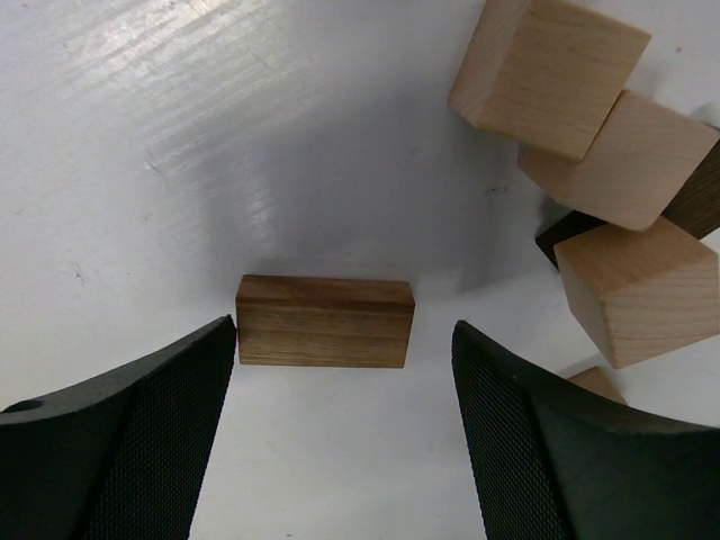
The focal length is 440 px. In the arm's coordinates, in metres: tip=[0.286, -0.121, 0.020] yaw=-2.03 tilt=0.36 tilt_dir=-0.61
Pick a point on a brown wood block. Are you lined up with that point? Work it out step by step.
Brown wood block: pixel (296, 321)
Going straight down, the gripper lands at: (340, 325)
Gap right in the picture: about -0.015 m
Gap up in the picture: about 0.003 m
Picture right, in the arm's axes = (cos(yaw), sin(yaw)) = (cos(-2.03), sin(-2.03)) = (-0.443, -0.896)
Picture up, in the arm's axes = (-sin(yaw), cos(yaw)) = (0.896, -0.443)
Move = gap right * picture right + gap up * picture up = -0.015 * (-0.443, -0.896) + 0.003 * (0.896, -0.443) = (0.009, 0.012) m
Goal = tip + move = (0.286, -0.121) + (0.009, 0.012) = (0.295, -0.109) m
Distance to move = sqrt(0.009^2 + 0.012^2) = 0.015 m
Lined up (within 0.02 m)? 0.015 < 0.02, so yes
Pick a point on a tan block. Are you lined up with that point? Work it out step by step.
Tan block: pixel (644, 291)
Going straight down, the gripper lands at: (340, 325)
Gap right in the picture: about 0.077 m
Gap up in the picture: about 0.031 m
Picture right, in the arm's axes = (cos(yaw), sin(yaw)) = (cos(-2.03), sin(-2.03)) = (-0.443, -0.896)
Picture up, in the arm's axes = (-sin(yaw), cos(yaw)) = (0.896, -0.443)
Move = gap right * picture right + gap up * picture up = 0.077 * (-0.443, -0.896) + 0.031 * (0.896, -0.443) = (-0.006, -0.083) m
Goal = tip + move = (0.286, -0.121) + (-0.006, -0.083) = (0.280, -0.204) m
Distance to move = sqrt((-0.006)^2 + (-0.083)^2) = 0.083 m
Lined up (within 0.02 m)? 0.083 >= 0.02, so no
